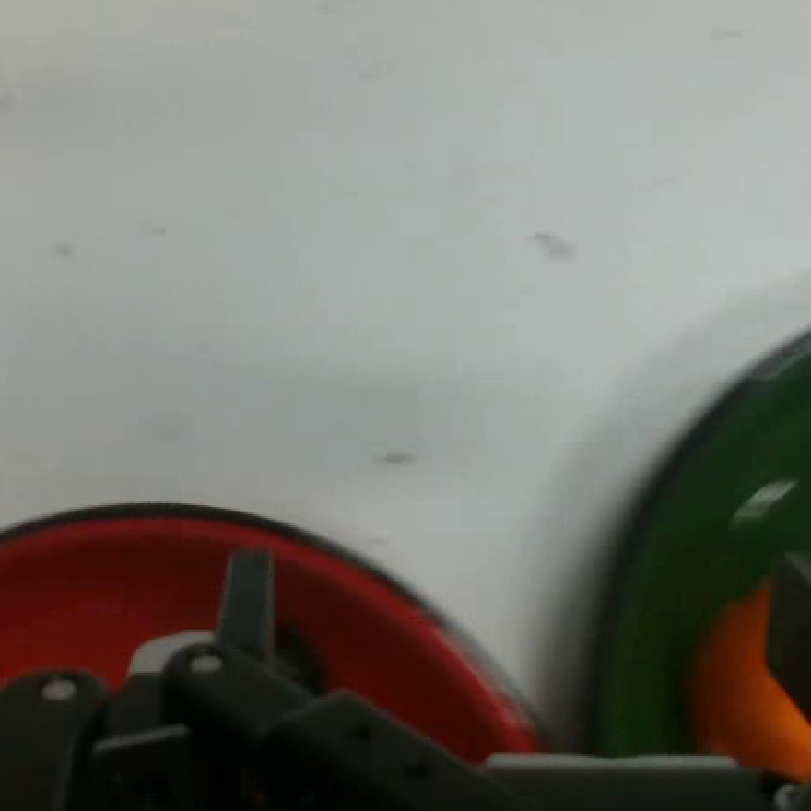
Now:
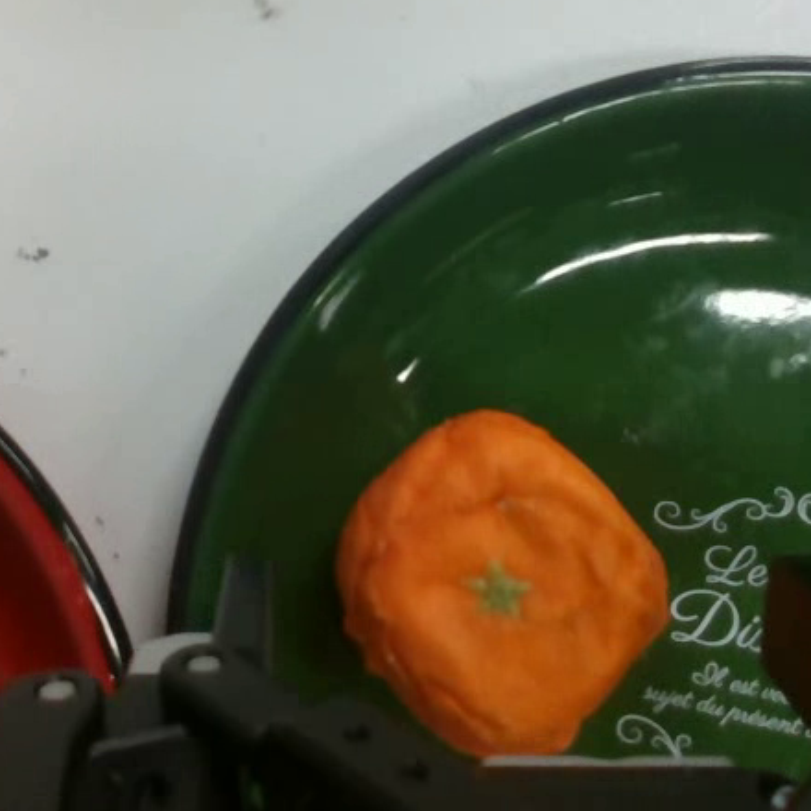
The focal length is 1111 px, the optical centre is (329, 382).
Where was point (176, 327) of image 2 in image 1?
[522, 505]
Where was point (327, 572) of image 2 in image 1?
[687, 696]
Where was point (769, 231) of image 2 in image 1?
out of view
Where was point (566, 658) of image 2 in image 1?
out of view
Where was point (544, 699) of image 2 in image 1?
out of view
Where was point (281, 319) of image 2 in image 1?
[643, 501]
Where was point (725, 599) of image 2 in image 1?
out of view
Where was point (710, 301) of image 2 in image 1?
out of view
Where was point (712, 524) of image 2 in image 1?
out of view
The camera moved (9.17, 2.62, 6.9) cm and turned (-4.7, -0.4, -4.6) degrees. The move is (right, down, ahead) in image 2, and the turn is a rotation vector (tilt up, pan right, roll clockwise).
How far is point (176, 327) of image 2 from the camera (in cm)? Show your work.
Match in image 1: (522, 505)
Lens distortion: small
With the camera's turn undone = (522, 505) rotated by (4.7, 0.4, 4.6) degrees = (522, 429)
Shift in x = 522 - 176 = 346 px
Pixels from centre = 522 - 329 = 193 px
Depth = (focal length × move right - pixels from centre × move ahead) / shift = (1111 × 9.17 - 193 × 6.9) / 346 = (10187.87 - 1331.7) / 346 = 8856.17 / 346 = 25.6 cm
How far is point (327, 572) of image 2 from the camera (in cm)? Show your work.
Match in image 1: (687, 696)
Lens distortion: small
With the camera's turn undone = (687, 696) rotated by (4.7, 0.4, 4.6) degrees = (666, 628)
Shift in x = 666 - 327 = 339 px
Pixels from centre = 666 - 329 = 337 px
Depth = (focal length × move right - pixels from centre × move ahead) / shift = (1111 × 9.17 - 337 × 6.9) / 339 = (10187.87 - 2325.3) / 339 = 7862.57 / 339 = 23.2 cm
